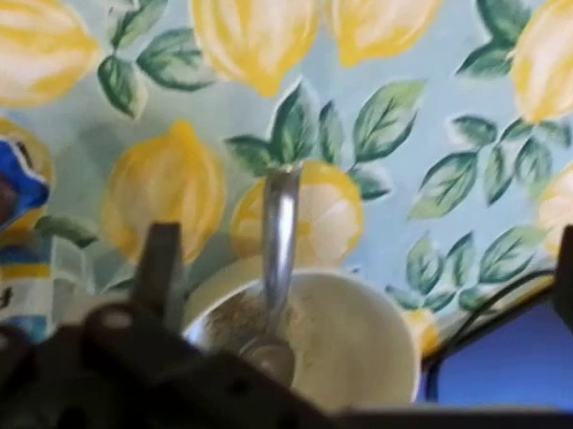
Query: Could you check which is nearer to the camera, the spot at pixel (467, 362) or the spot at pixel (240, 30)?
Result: spot at pixel (240, 30)
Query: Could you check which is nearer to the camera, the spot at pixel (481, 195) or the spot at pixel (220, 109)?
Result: spot at pixel (220, 109)
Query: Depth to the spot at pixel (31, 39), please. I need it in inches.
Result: 13.1
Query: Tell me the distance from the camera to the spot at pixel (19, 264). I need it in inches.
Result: 14.7
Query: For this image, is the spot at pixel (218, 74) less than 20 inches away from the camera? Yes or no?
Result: yes
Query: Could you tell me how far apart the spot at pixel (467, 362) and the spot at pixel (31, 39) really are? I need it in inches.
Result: 13.2
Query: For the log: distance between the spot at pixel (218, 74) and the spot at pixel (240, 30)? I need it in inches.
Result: 1.0
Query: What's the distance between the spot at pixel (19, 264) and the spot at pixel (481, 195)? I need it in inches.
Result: 10.8
